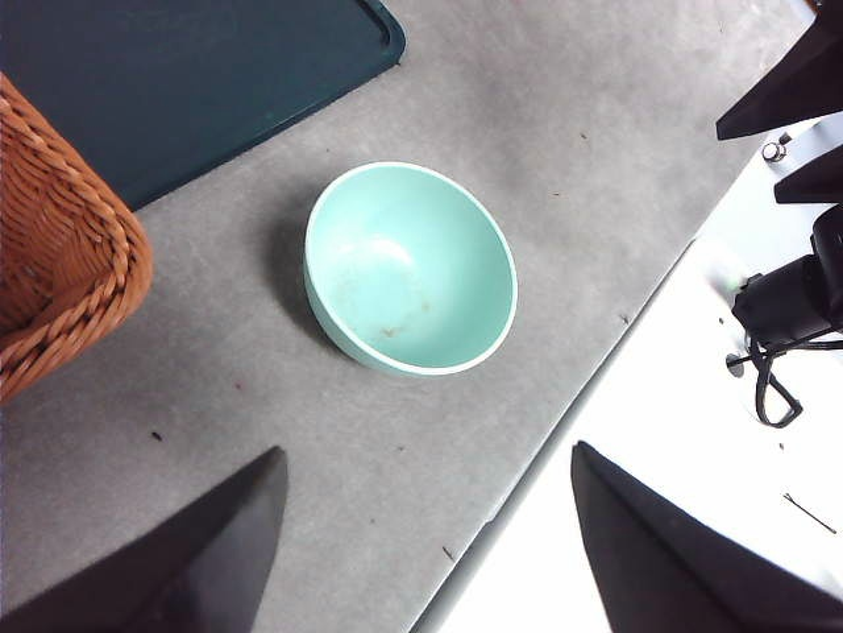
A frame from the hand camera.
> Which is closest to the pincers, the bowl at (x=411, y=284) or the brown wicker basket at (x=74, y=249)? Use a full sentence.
Between the bowl and the brown wicker basket, the end effector is closest to the brown wicker basket.
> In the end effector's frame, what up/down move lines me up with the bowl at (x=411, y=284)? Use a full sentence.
The up/down offset of the bowl at (x=411, y=284) from the tool axis, in the gripper frame, is 3.9 cm down.
